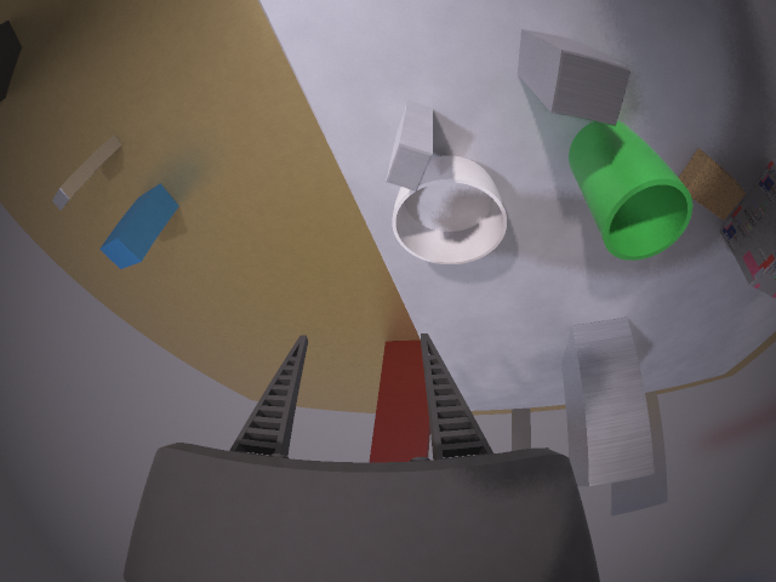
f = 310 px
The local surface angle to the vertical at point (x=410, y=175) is 90°.
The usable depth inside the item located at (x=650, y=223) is 2.4 inches.
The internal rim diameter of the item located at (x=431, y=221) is 2.6 inches.
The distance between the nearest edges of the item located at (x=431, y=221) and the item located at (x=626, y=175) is 1.9 inches.
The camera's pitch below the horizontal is 35°.
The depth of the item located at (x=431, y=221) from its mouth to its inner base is 1.1 inches.
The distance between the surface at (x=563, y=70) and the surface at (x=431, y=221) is 5.9 inches.
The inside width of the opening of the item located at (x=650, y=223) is 2.0 inches.
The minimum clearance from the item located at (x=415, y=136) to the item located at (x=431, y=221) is 0.4 inches.
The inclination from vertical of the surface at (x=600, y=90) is 90°.
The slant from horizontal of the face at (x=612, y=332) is 90°.
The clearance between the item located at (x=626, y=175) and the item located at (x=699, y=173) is 1.8 inches.
